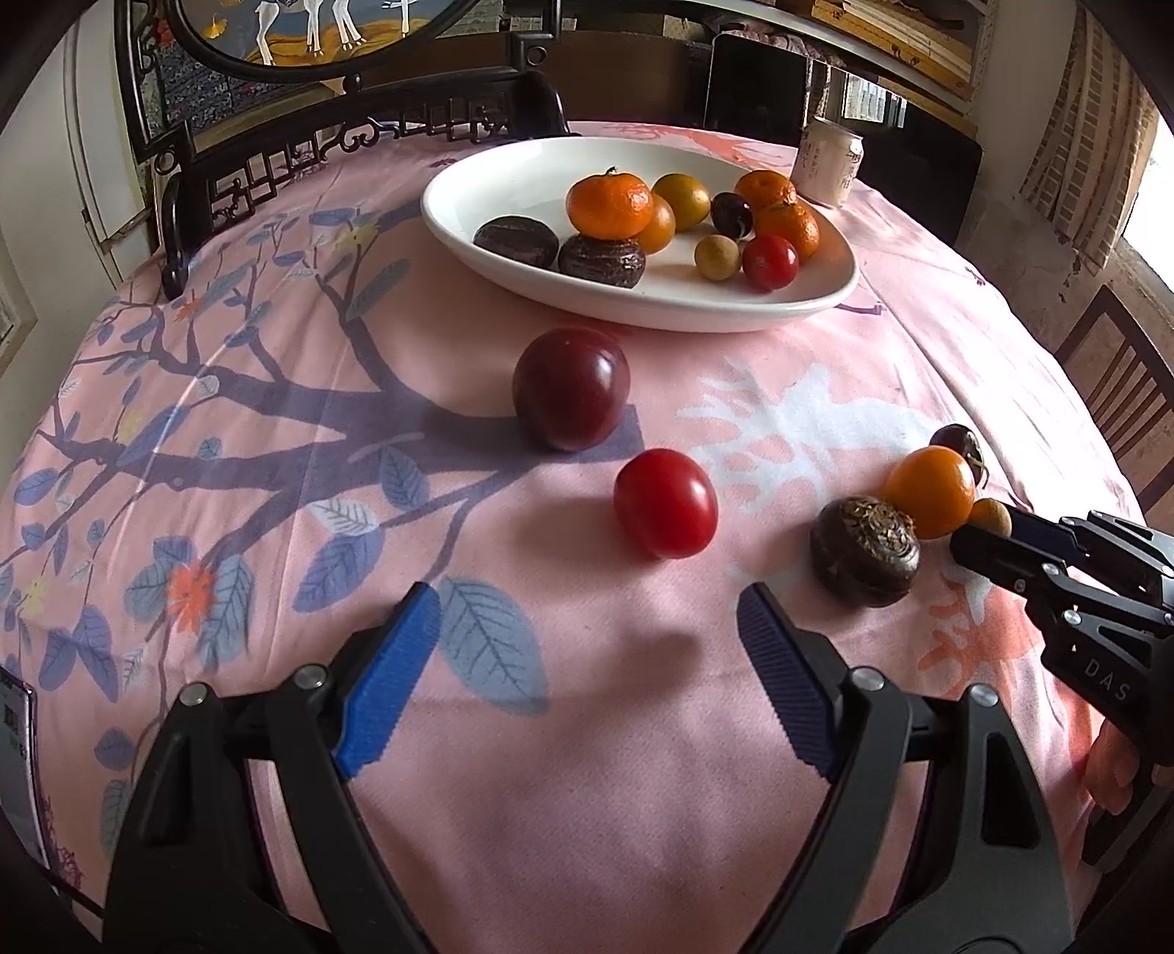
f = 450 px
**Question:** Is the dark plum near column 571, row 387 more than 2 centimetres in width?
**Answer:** Yes.

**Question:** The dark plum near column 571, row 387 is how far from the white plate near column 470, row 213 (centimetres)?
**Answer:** About 17 centimetres.

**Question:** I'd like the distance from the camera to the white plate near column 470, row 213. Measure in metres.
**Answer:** About 0.23 metres.

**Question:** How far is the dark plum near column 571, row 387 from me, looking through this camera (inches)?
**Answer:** About 5 inches.

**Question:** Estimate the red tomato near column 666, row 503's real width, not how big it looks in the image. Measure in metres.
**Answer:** About 0.03 metres.

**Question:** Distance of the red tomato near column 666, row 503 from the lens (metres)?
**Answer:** About 0.12 metres.

